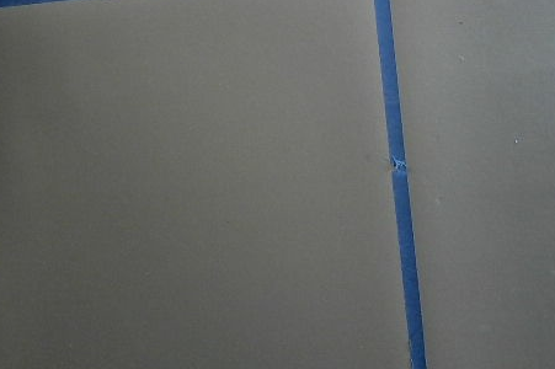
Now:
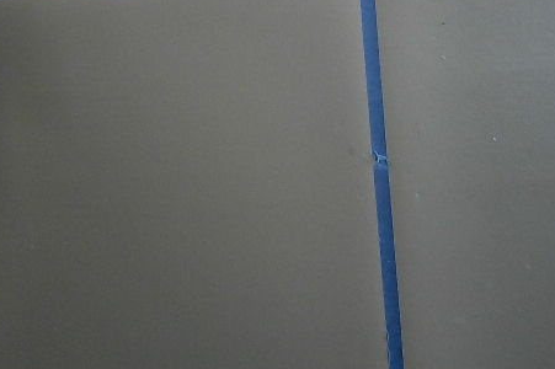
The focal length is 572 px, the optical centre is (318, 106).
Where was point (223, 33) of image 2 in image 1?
[233, 39]
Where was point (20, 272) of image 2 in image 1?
[32, 288]
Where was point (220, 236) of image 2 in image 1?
[236, 248]
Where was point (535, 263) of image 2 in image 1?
out of view
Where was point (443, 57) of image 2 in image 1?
[461, 57]
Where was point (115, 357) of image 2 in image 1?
out of view
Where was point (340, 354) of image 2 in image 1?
[361, 365]
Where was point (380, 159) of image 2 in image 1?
[399, 165]
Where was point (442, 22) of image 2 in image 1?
[459, 22]
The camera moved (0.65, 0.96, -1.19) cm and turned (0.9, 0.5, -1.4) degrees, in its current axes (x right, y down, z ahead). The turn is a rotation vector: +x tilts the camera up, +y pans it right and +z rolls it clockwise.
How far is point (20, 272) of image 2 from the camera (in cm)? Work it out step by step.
In image 1: (32, 288)
Lens distortion: small
With the camera's turn undone = (32, 288) rotated by (-0.9, -0.5, 1.4) degrees = (20, 292)
Disparity in y = 292 − 272 = 20 px
Pixels from centre = 292 − 106 = 186 px
Depth = (focal length × move down − pixels from centre × move ahead) / disparity = (572 × 0.96 − 186 × (-1.19)) / 20 = (549.12 − (-221.34)) / 20 = 770.46 / 20 = 38.5 cm
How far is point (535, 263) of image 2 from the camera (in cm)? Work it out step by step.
In image 1: out of view, so can't triangulate
Estimated depth ≈ 38.5 cm
